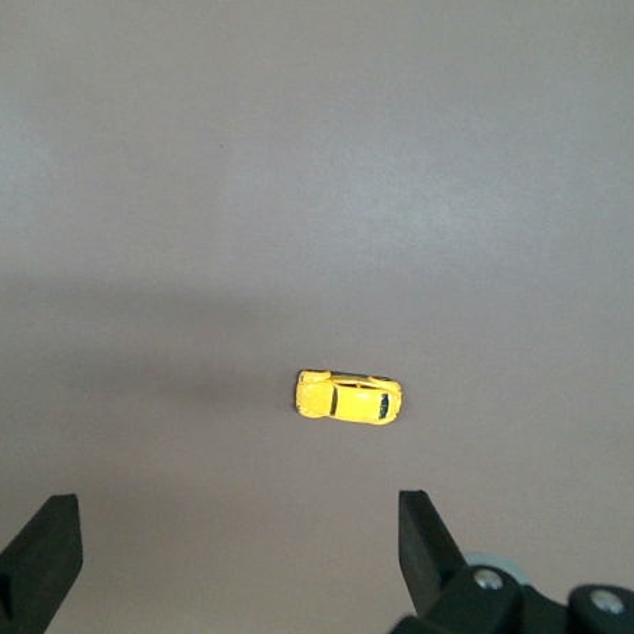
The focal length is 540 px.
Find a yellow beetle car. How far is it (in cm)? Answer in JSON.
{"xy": [352, 397], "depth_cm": 54.0}
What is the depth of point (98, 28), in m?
0.550
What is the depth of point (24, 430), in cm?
59.8
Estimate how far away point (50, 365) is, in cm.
58.9
